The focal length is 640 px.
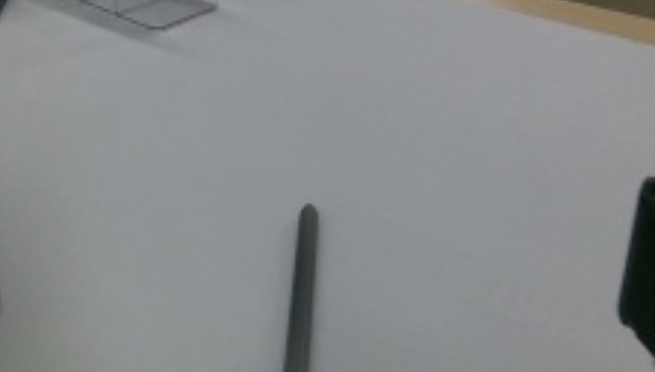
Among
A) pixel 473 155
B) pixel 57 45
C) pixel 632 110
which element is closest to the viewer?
pixel 473 155

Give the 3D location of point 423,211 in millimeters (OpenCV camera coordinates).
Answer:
(37, 10, 266)

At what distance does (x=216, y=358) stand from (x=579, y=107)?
23.2cm

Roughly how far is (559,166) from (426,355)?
0.419 ft

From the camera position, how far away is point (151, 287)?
22.2 centimetres

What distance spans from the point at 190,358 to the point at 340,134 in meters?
0.144

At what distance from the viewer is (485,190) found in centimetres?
27.8

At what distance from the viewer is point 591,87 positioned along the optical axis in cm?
35.7

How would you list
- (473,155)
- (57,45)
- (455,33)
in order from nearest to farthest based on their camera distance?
(473,155) → (57,45) → (455,33)

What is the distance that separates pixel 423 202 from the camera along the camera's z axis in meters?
0.270

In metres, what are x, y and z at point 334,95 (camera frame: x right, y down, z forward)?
(0.003, -0.048, 0.341)

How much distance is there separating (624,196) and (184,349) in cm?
18.8

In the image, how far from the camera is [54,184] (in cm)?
26.7

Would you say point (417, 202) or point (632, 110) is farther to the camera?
point (632, 110)

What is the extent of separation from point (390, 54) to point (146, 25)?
0.158 meters

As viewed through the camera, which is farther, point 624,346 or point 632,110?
point 632,110

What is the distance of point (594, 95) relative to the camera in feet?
1.146

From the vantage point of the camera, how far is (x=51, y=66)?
1.174 ft

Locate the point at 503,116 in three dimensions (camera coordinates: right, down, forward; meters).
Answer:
(0.086, -0.035, 0.329)

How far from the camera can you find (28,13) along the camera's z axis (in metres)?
0.422

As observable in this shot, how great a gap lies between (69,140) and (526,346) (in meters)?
0.216

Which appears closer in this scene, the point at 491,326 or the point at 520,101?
the point at 491,326

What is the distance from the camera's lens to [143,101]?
328 mm
